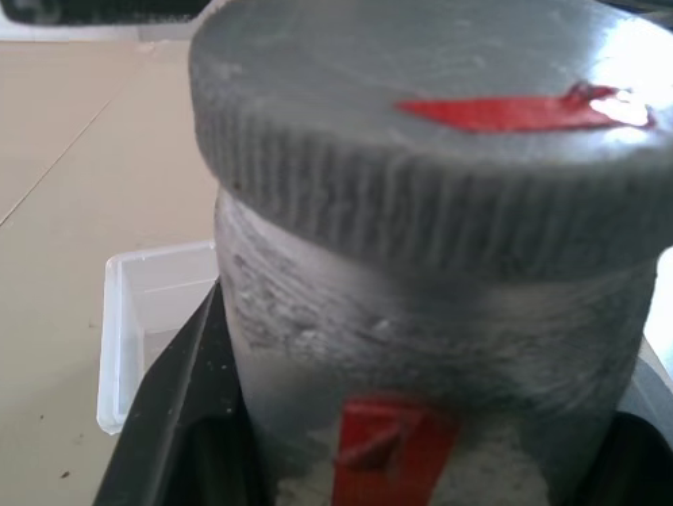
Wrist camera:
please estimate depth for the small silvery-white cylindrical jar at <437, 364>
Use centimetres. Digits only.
5.7
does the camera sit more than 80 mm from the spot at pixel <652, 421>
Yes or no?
No.
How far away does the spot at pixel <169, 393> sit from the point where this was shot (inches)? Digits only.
2.5
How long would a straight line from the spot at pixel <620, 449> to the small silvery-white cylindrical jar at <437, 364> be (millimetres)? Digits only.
27
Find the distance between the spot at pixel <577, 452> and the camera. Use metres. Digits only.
0.062
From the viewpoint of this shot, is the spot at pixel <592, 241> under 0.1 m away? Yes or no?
Yes.
